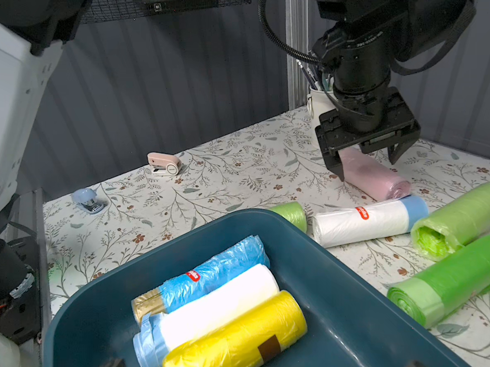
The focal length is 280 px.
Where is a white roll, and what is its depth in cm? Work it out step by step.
Position in the image: (387, 219)
Edges: (366, 206), (373, 238)
Apparent size = √((373 − 366)² + (238 − 206)²) = 33 px
Actual size ≈ 4.1 cm
Distance = focal length × actual size ÷ apparent size = 280 × 4.1 ÷ 33 = 34.8 cm
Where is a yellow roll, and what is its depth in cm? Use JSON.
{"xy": [210, 363], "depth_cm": 23.1}
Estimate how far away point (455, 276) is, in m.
0.281
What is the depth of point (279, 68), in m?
0.853
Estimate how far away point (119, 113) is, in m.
0.664
